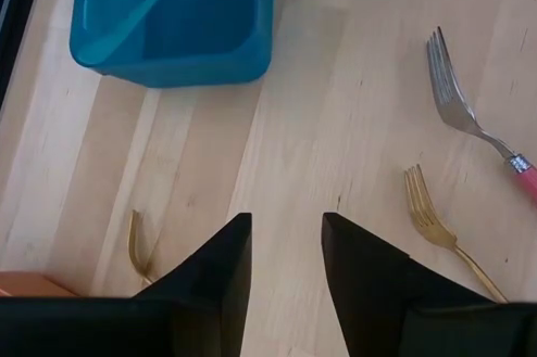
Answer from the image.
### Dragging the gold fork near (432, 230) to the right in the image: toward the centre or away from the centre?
away from the centre

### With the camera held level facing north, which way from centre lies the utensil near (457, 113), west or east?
east

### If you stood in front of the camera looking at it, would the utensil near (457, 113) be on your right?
no

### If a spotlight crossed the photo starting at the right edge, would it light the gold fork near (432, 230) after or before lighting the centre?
before

